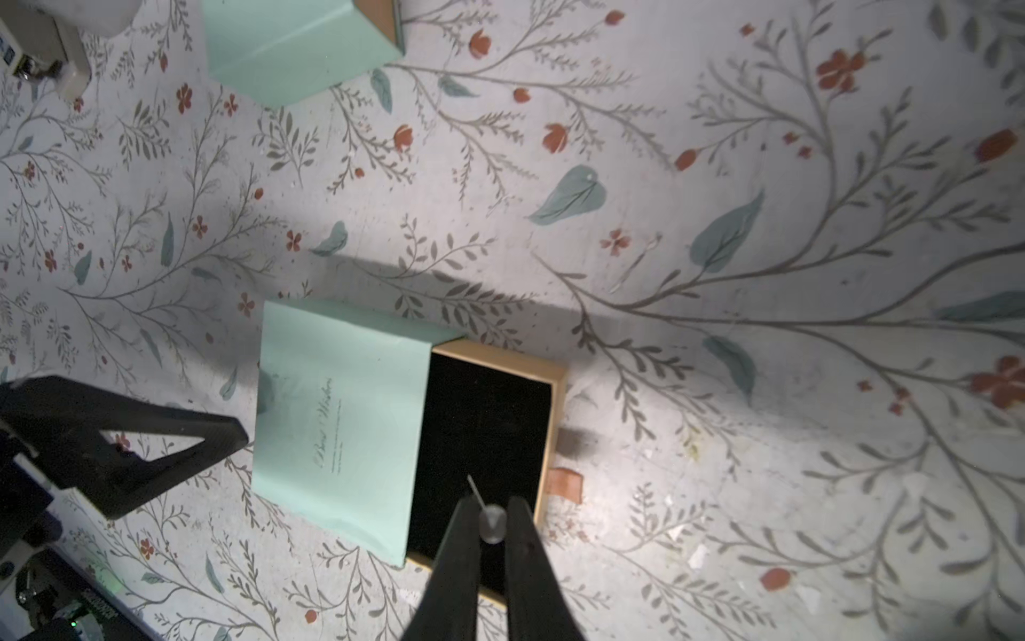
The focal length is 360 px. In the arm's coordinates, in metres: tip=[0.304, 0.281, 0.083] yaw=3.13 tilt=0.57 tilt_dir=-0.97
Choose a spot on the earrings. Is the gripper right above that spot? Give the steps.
Earrings: at (492, 521)
Where the gripper would land: (537, 459)
Error right in the picture ≈ 0.003 m
Error up in the picture ≈ 0.006 m (measured parallel to the ground, though from here the point appears below the landing spot)
Picture right, in the arm's axes = (cos(yaw), sin(yaw)) = (cos(3.13), sin(3.13)) = (-1.000, 0.012)
Picture up, in the arm's axes = (-sin(yaw), cos(yaw)) = (-0.012, -1.000)
Move = error right × picture right + error up × picture up = 0.003 × (-1.000, 0.012) + 0.006 × (-0.012, -1.000) = (-0.003, -0.006) m
Target = tip + move = (0.304, 0.281) + (-0.003, -0.006) = (0.301, 0.275) m
Distance to move = √((-0.003)² + (-0.006)²) = 0.007 m
Lined up (within 0.02 m)? 0.007 < 0.02, so yes
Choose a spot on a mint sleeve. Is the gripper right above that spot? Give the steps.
Mint sleeve: at (338, 411)
Where the gripper would land: (537, 459)
Error right in the picture ≈ -0.086 m
Error up in the picture ≈ 0.011 m
Picture right, in the arm's axes = (cos(yaw), sin(yaw)) = (cos(3.13), sin(3.13)) = (-1.000, 0.012)
Picture up, in the arm's axes = (-sin(yaw), cos(yaw)) = (-0.012, -1.000)
Move = error right × picture right + error up × picture up = -0.086 × (-1.000, 0.012) + 0.011 × (-0.012, -1.000) = (0.086, -0.012) m
Target = tip + move = (0.304, 0.281) + (0.086, -0.012) = (0.390, 0.269) m
Distance to move = √(0.086² + (-0.012)²) = 0.087 m
Lined up (within 0.02 m)? 0.087 ≥ 0.02, so no
